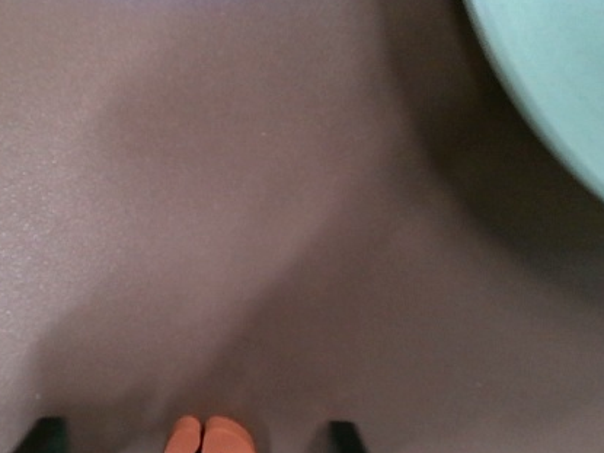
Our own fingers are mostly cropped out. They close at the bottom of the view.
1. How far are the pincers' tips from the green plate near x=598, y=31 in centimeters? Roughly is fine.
About 15 centimetres
